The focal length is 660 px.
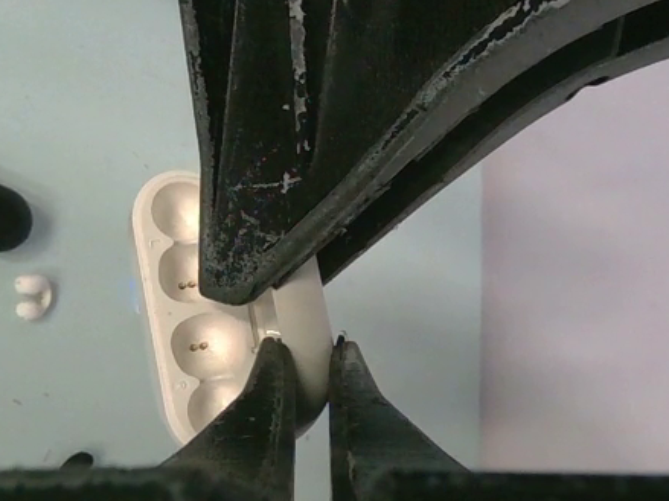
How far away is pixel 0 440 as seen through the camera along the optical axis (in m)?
0.37

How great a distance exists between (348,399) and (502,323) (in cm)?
65.4

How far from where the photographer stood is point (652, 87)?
683 mm

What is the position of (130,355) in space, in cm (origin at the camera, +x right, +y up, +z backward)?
(-13.7, -7.1, -43.4)

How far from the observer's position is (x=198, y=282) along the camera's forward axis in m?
0.14

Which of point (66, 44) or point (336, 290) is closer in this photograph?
point (66, 44)

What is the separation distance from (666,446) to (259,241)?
575mm

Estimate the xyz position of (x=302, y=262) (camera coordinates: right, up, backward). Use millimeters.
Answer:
(-7, -3, -133)

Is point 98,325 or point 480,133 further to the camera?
point 98,325

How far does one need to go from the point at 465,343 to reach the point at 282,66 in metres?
0.62

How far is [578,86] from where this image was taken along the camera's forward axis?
5.11 inches

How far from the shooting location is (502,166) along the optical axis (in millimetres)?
787

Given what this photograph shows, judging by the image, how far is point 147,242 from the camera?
5.80 inches

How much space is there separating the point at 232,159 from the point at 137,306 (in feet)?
1.12

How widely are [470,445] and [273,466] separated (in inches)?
25.61

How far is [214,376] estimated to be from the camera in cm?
14.4

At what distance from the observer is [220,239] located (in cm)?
13.2

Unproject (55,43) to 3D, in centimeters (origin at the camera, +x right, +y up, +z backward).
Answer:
(-18.6, 13.8, -43.6)

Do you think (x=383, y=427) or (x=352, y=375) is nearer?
(x=383, y=427)

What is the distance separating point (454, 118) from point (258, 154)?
0.04m

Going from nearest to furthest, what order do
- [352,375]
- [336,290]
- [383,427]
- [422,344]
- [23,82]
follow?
[383,427] → [352,375] → [23,82] → [336,290] → [422,344]

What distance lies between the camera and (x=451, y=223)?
28.84 inches

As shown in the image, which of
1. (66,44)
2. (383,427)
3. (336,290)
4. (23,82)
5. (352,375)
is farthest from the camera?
(336,290)
